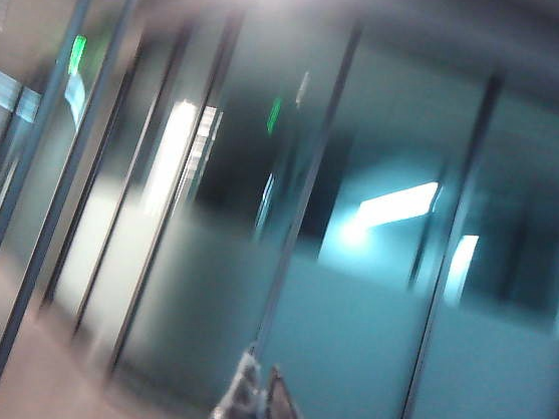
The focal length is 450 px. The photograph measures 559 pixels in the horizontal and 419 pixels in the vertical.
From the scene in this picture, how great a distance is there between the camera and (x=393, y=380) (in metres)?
2.45

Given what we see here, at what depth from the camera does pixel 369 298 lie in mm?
2457

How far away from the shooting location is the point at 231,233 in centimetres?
248.8

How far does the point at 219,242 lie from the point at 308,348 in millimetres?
743

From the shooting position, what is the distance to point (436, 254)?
97.69 inches

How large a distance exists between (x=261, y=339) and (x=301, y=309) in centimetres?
25.8

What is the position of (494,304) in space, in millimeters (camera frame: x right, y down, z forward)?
(1202, 531, 2506)

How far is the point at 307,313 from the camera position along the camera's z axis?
2429mm

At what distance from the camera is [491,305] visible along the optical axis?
2.50 meters

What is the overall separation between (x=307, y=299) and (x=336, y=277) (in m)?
0.20

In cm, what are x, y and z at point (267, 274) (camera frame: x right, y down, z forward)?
(-6.4, 34.6, 244.3)

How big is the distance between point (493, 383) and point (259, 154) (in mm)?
1806

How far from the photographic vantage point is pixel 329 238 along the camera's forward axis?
2438 millimetres

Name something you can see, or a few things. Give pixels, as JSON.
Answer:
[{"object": "glass partition", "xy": [356, 313]}]

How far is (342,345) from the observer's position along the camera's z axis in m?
2.44
